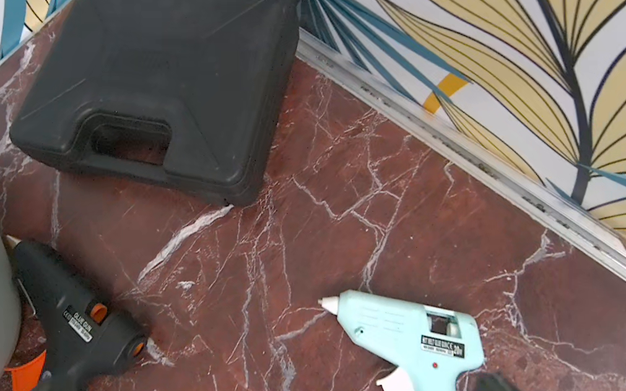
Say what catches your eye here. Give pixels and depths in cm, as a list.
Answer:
- loose mint glue gun [418, 359]: 30.5 cm

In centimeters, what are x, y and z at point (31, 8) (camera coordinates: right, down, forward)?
(-35.7, -22.2, 47.9)

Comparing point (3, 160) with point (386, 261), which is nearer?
point (386, 261)

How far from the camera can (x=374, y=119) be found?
1.286ft

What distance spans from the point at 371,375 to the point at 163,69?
0.289 meters

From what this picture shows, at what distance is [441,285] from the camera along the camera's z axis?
34.3cm

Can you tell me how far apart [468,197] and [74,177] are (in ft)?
1.223

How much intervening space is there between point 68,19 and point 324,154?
0.931 ft

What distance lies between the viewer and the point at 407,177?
37.2 cm

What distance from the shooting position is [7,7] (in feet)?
1.504

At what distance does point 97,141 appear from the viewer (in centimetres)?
36.7

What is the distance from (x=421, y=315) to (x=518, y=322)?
0.075 meters

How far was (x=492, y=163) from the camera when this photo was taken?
420 mm

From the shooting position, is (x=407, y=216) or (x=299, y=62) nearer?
(x=407, y=216)

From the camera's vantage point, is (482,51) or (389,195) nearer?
(482,51)

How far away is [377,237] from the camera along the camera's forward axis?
35.8 cm

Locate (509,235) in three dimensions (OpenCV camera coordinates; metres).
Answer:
(0.152, 0.027, 0.351)

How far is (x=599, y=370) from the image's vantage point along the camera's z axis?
1.045ft
